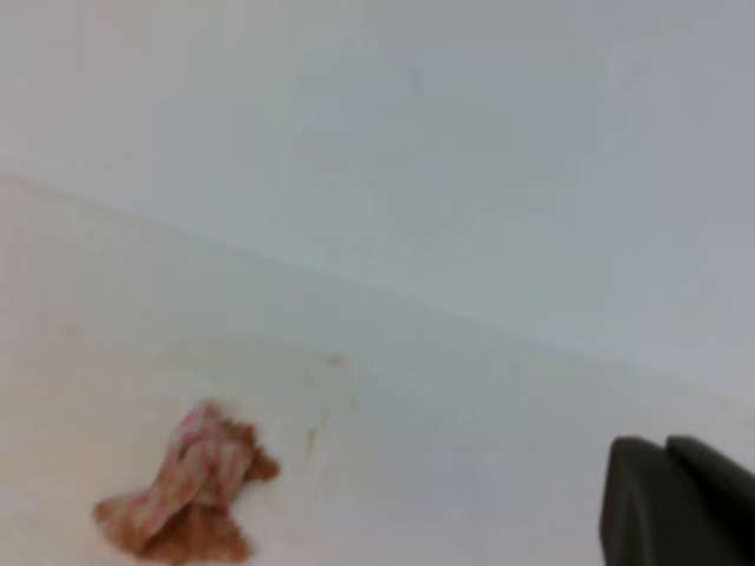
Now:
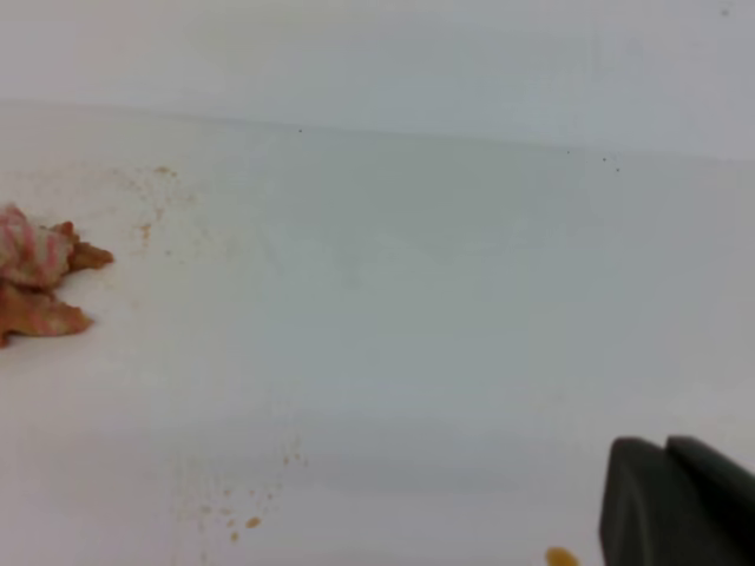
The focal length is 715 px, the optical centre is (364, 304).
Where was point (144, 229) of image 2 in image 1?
[310, 435]
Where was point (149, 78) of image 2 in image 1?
[334, 252]
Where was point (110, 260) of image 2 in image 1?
[277, 472]
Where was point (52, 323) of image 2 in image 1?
[225, 549]
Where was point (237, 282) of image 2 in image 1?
[383, 518]
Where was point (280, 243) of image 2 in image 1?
[426, 473]
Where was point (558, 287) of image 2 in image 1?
out of view
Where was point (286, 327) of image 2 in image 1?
out of view
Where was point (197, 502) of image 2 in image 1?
out of view
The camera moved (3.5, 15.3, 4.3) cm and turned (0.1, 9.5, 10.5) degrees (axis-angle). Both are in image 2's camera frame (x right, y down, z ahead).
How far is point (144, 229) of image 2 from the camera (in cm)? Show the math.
In image 1: (310, 435)
Lens distortion: small
Corrected for the turn = (310, 435) rotated by (-0.1, -9.5, -10.5) degrees = (215, 458)
Disparity in y = 458 - 229 = 229 px
Pixels from centre = 458 - 304 = 154 px
Depth = (focal length * move down - pixels from centre * move ahead) / disparity = (715 * 15.3 - 154 * 4.3) / 229 = (10939.5 - 662.2) / 229 = 10277.3 / 229 = 44.9 cm
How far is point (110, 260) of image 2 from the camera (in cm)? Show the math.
In image 1: (277, 472)
Lens distortion: small
Corrected for the turn = (277, 472) rotated by (-0.1, -9.5, -10.5) degrees = (188, 503)
Disparity in y = 503 - 260 = 243 px
Pixels from centre = 503 - 304 = 199 px
Depth = (focal length * move down - pixels from centre * move ahead) / disparity = (715 * 15.3 - 199 * 4.3) / 243 = (10939.5 - 855.7) / 243 = 10083.8 / 243 = 41.5 cm
